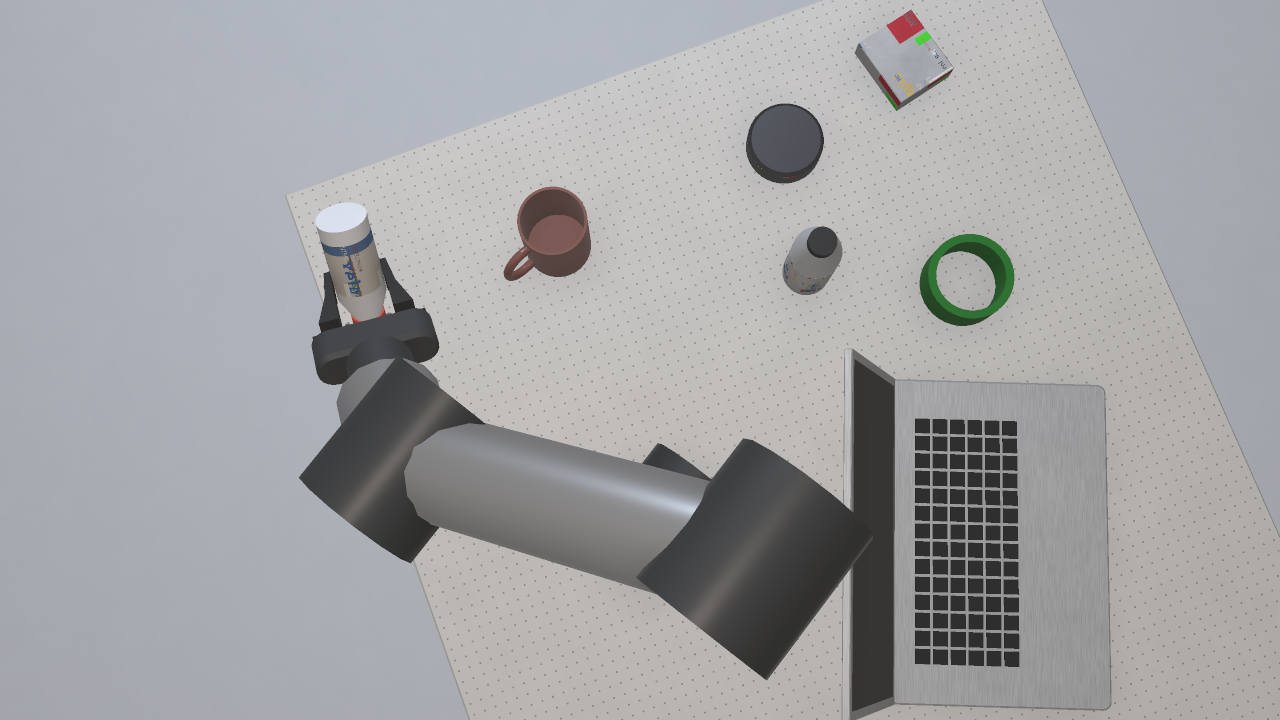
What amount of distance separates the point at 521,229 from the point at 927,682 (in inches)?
25.41

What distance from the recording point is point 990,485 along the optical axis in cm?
153.0

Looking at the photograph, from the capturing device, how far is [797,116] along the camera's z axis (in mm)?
1569

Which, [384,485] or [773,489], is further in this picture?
[384,485]

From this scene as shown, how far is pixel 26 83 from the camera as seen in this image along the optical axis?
8.268ft

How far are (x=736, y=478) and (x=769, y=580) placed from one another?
68 millimetres

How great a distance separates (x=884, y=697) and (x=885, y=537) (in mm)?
163

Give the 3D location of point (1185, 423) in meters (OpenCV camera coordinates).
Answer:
(0.601, 0.070, 1.553)

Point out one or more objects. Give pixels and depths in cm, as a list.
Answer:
- mug (551,231): 158.1 cm

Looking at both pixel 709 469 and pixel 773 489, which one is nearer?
pixel 773 489

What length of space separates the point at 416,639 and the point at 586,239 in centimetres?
110.4

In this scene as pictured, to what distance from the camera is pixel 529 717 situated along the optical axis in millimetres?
1506

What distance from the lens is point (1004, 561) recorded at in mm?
1518

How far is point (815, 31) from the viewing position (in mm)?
1620

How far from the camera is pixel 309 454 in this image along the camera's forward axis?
242.1cm

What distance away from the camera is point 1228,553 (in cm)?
153.1

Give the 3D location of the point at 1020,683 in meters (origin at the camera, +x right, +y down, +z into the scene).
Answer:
(0.405, 0.344, 1.499)

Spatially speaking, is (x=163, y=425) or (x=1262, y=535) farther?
(x=163, y=425)
